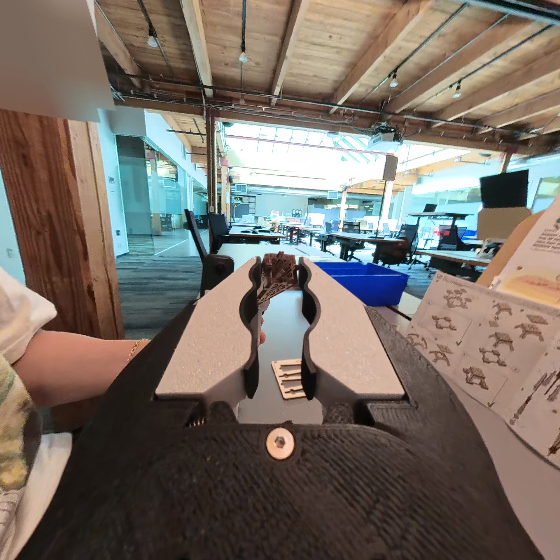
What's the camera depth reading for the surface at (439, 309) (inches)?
16.8 inches
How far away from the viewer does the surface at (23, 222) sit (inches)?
25.9 inches
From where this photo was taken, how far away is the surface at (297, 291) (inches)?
33.0 inches
